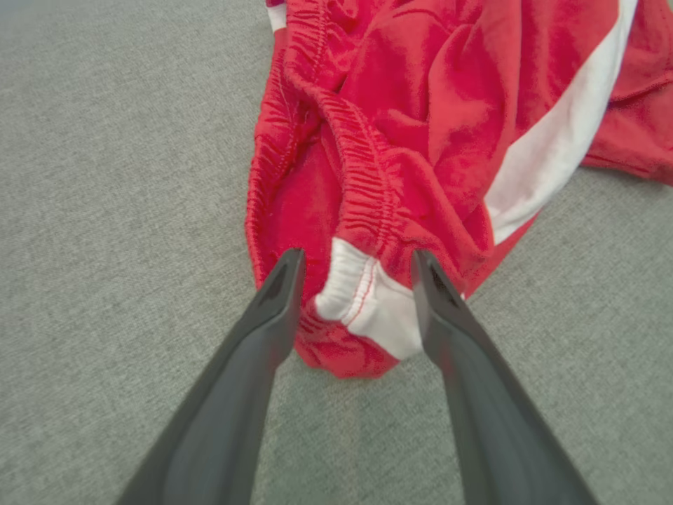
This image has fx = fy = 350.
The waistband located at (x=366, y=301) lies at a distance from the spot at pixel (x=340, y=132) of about 2.3 inches.
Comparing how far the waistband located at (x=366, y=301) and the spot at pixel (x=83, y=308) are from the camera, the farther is the spot at pixel (x=83, y=308).
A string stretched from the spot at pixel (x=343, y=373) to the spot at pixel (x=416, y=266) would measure 1.8 inches.
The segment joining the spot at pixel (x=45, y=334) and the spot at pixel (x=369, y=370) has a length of 4.7 inches.
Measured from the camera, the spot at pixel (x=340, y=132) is 4.6 inches away.
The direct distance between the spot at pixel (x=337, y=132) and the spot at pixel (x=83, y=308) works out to 4.5 inches.
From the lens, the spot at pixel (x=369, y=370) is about 4.5 inches away.
